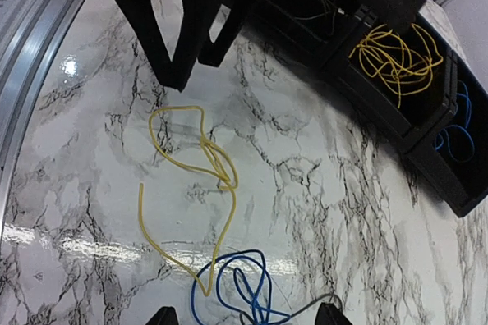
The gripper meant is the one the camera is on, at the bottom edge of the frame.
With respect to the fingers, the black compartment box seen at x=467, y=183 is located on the right.
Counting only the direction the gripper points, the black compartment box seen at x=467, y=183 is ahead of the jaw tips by 181 millimeters.
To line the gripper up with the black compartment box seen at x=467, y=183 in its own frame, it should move 273 millimeters to the right and 39 millimeters down.
